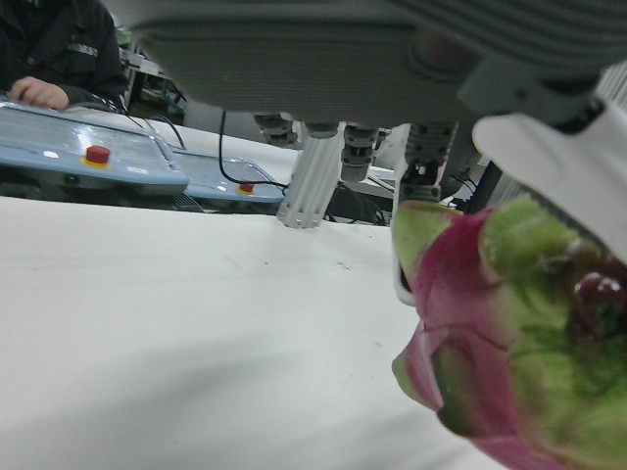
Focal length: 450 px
Roughly how far is the spot at pixel 571,73 from the dragon fruit near 509,338 in the actual scene? I need it in cm. 7.9 cm.
What distance is there between the spot at pixel 108,38 and the spot at pixel 426,211? I need it in cm. 130.5 cm.
I want to know how far the dragon fruit near 509,338 is from the camera. I need it in cm. 12.6 cm.
